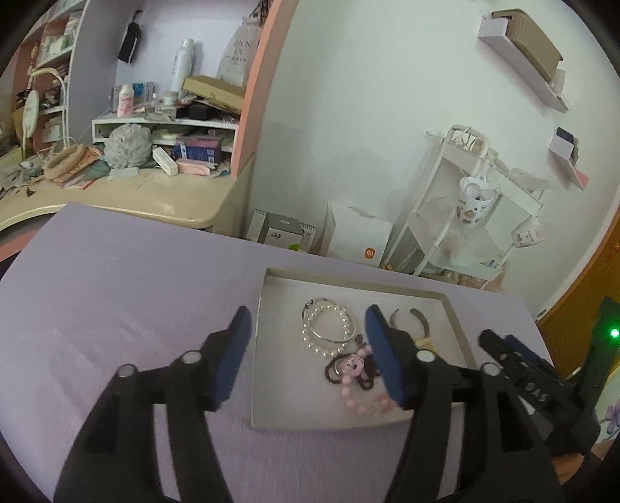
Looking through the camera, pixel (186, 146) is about 452 mm away.
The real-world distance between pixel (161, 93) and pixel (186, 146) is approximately 314 mm.
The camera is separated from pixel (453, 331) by 306 mm.
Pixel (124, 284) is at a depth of 226 mm.
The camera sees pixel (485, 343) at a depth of 166 mm.
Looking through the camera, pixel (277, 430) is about 169 mm away.
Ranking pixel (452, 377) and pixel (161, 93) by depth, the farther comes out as pixel (161, 93).
